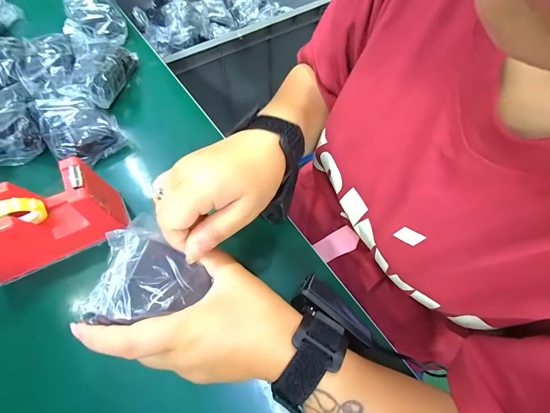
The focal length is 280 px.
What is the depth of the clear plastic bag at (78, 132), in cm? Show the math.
Opposite edges: (41, 133), (123, 134)
True size ≈ 9.8 cm
Size in pixels = √((123 - 41)² + (134 - 133)²) = 82 px
Depth = focal length · true size / size in pixels = 280 · 9.8 / 82 = 33.5 cm
